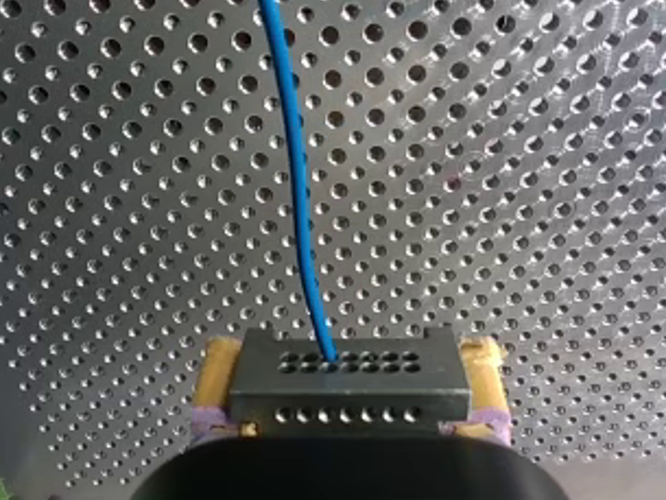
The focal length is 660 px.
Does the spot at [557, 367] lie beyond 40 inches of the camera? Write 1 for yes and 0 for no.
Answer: 0
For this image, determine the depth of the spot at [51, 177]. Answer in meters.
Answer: Depth: 0.341 meters.
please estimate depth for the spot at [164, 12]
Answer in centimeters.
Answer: 29.7 centimeters, roughly.
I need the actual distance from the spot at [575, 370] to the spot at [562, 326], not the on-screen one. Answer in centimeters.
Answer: Around 3.9 centimeters, point to point.
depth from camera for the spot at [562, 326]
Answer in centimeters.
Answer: The depth is 39.8 centimeters.
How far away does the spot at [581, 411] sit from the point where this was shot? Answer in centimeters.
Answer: 43.7 centimeters, roughly.
